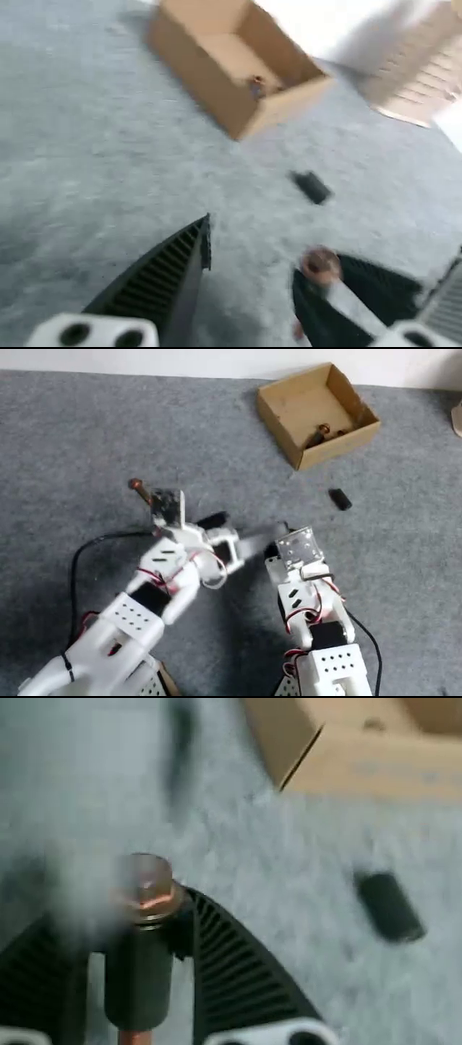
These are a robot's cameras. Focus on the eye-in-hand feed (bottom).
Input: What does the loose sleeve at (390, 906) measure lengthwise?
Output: 0.035 meters
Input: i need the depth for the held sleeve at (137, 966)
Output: 0.111 meters
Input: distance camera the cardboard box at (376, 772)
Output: 0.269 meters
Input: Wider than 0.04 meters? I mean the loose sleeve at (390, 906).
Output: No
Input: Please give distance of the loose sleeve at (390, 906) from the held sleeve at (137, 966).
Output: 0.155 meters
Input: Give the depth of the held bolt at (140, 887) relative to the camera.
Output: 0.109 meters
